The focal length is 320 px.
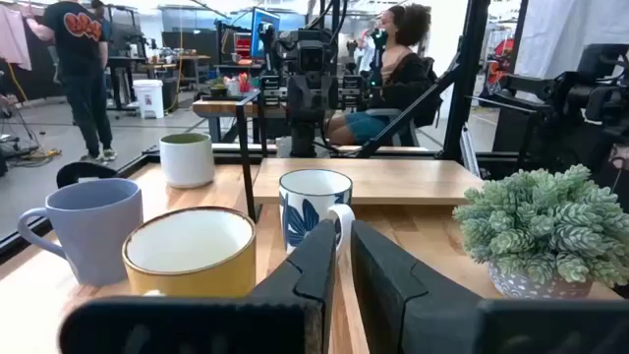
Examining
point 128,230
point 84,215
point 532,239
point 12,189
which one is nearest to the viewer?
point 532,239

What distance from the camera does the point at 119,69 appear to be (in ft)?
17.16

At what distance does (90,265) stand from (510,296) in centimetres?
45.5

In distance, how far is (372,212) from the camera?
0.54 meters

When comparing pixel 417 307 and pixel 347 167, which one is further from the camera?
pixel 347 167

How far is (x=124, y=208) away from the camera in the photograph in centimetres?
33.8

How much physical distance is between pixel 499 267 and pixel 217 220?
11.40 inches

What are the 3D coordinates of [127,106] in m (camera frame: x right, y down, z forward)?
(-3.240, -1.253, 5.402)

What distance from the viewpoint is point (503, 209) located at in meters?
0.31

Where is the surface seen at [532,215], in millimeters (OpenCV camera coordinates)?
(203, 34, 297)

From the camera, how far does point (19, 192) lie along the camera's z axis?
8.609ft

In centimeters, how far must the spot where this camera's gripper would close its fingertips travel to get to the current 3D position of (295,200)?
23.7

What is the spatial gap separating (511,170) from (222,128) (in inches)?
71.40

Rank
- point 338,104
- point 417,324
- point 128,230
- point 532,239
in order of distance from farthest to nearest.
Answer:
point 338,104
point 128,230
point 532,239
point 417,324

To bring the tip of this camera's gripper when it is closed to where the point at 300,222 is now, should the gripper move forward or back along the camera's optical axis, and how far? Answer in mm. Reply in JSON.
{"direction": "forward", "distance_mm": 244}

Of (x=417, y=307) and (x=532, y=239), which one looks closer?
(x=417, y=307)

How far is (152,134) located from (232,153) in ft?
13.52

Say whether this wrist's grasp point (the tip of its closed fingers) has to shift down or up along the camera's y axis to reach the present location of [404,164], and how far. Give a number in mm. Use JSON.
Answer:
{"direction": "up", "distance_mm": 50}

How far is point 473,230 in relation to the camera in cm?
33.0

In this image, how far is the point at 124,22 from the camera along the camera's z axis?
4.63 meters

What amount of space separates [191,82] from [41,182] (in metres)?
2.76

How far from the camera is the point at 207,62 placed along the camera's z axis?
4.85 metres

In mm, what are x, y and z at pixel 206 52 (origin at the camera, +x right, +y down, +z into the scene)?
(-1658, -1924, 4785)

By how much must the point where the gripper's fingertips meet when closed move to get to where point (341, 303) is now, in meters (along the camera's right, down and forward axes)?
(0.017, 0.113, 0.229)

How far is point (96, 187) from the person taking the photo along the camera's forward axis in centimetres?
38.0

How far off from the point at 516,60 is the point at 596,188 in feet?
10.27

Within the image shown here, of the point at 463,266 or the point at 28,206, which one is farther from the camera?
the point at 28,206
